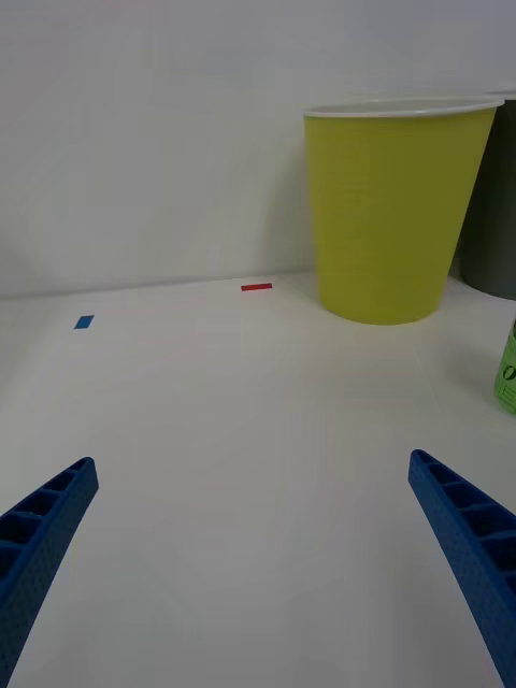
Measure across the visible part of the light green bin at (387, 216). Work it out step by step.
Actual size ~ 27.5 cm
Edges: (409, 101), (423, 317)
Size in pixels = sqrt((423 - 409)**2 + (317 - 101)**2) = 216 px
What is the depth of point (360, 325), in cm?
51.3
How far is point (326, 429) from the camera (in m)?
0.365
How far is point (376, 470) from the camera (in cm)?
32.1
